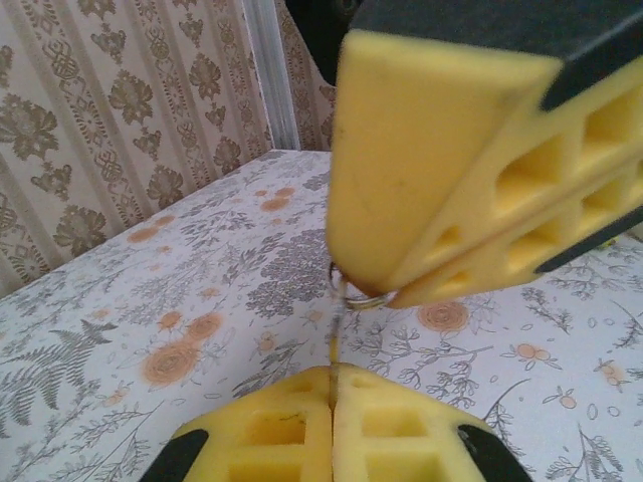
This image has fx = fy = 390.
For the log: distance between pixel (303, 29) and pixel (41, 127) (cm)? I'd say 46.2cm.
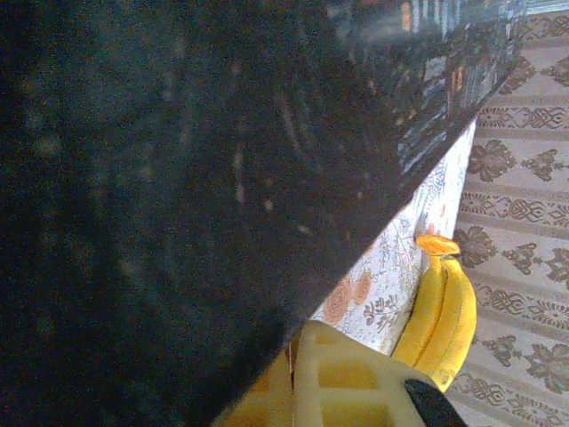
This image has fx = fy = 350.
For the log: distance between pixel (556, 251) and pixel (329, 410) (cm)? I'd say 57.5cm.
